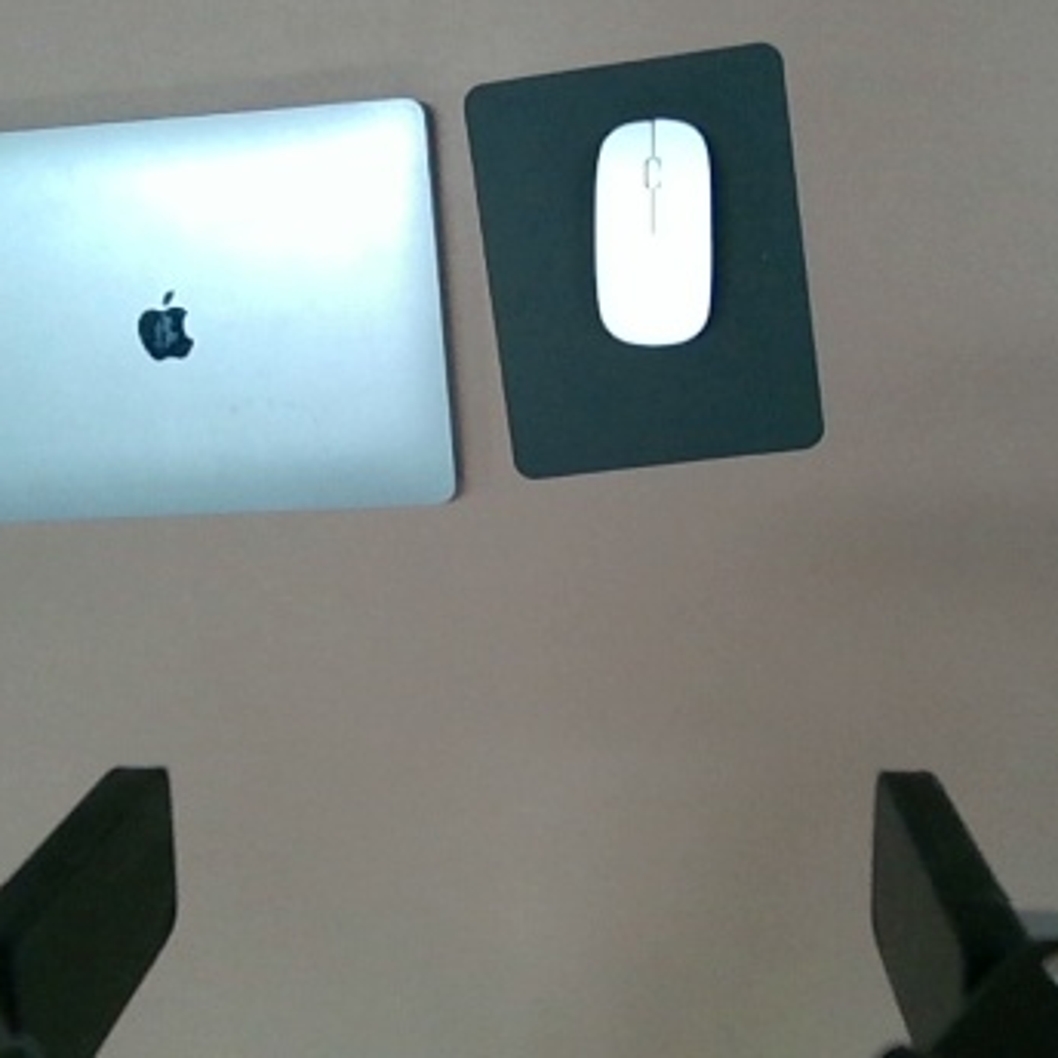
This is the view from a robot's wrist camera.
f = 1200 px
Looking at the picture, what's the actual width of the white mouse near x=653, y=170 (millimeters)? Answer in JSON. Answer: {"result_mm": 58}
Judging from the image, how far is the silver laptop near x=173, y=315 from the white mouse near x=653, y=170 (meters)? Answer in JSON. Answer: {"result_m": 0.266}
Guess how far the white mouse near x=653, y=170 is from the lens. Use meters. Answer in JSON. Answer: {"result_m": 0.593}
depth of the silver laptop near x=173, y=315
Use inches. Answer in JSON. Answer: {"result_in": 24.9}
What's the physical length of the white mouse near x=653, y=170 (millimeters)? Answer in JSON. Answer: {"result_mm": 112}
